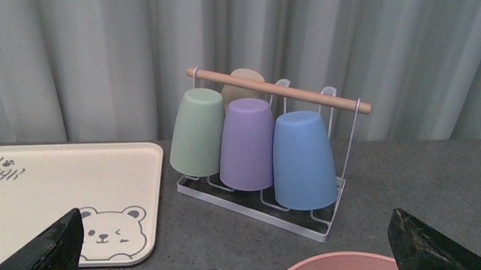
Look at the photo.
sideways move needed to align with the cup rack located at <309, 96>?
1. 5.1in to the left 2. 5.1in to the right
2
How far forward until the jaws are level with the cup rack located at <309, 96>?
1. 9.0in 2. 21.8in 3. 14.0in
3
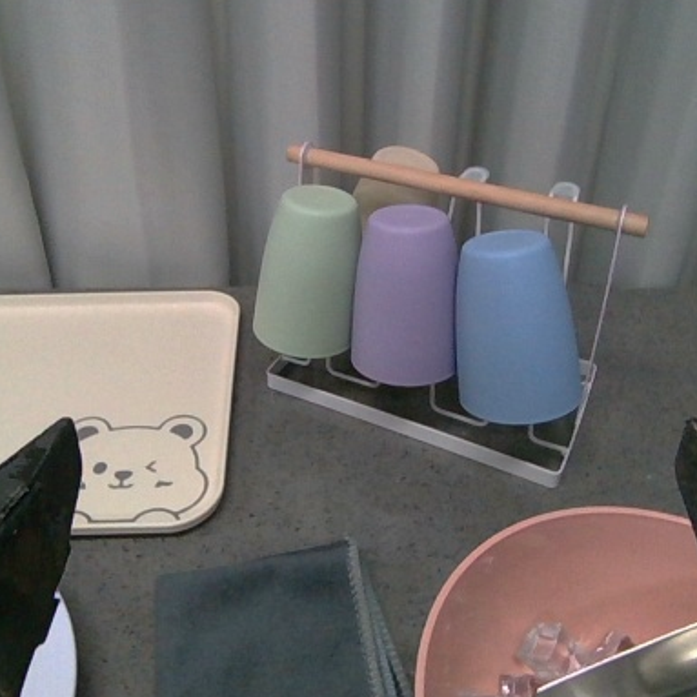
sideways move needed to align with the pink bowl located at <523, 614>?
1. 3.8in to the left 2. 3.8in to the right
2
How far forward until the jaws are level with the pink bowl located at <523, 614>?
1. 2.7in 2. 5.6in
2
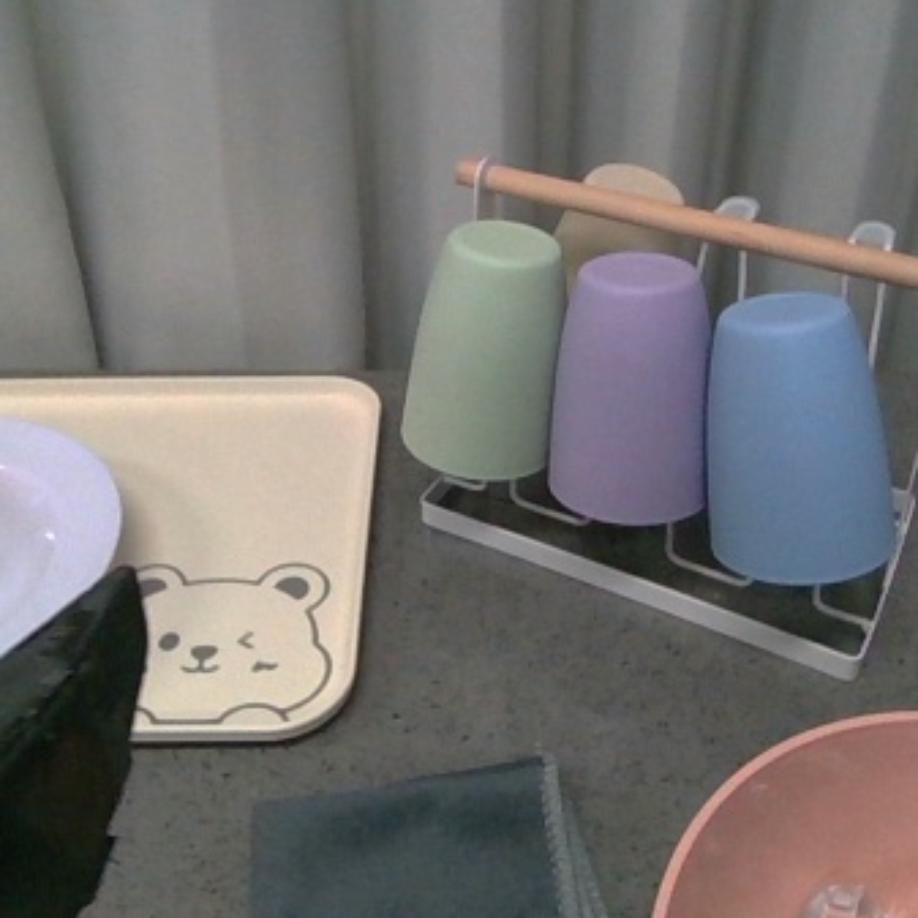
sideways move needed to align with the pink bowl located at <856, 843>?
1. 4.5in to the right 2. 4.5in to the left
1
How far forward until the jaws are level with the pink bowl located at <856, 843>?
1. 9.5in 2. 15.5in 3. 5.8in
3
